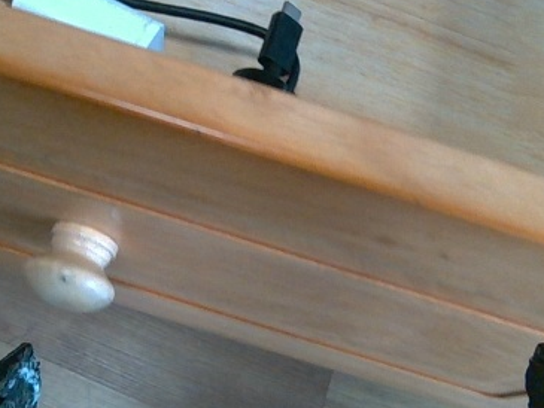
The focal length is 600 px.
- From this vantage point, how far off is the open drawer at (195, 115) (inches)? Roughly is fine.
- around 4 inches
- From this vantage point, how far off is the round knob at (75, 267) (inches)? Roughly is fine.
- around 6 inches
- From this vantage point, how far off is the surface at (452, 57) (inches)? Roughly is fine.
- around 10 inches
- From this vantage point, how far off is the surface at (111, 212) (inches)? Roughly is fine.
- around 5 inches
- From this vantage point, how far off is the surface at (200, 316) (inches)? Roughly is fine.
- around 8 inches
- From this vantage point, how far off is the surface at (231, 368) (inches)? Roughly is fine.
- around 19 inches
